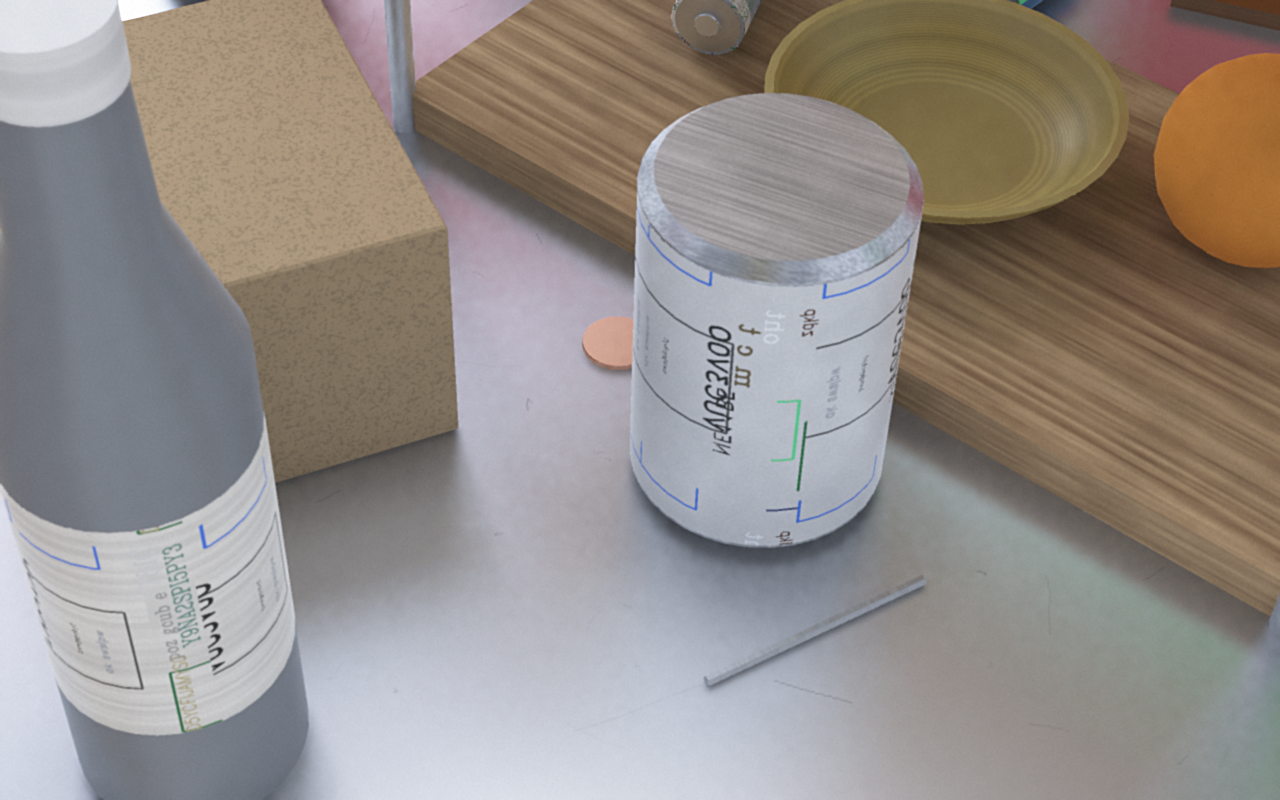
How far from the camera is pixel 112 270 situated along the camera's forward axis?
428 mm

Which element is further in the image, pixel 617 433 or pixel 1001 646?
pixel 617 433

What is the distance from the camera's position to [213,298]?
45.4 cm

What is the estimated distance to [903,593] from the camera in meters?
0.600

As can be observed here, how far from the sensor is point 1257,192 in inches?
24.97

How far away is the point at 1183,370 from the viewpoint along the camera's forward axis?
643 mm

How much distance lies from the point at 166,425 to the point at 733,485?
0.622 ft

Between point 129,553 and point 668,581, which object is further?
point 668,581

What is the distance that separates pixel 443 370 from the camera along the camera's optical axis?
62.0 cm

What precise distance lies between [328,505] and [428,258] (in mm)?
82

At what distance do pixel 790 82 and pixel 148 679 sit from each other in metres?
0.313

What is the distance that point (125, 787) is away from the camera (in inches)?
21.12

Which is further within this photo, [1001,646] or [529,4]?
[529,4]

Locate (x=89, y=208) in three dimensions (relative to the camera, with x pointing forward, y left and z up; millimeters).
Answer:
(416, 106, 37)

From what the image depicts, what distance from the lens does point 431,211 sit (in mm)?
586

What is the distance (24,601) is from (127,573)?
0.135 m

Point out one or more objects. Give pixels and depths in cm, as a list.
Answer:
- bottle (133, 440): 44.5 cm

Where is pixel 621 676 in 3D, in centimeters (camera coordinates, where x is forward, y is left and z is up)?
(58.0, 0.5, -7.4)
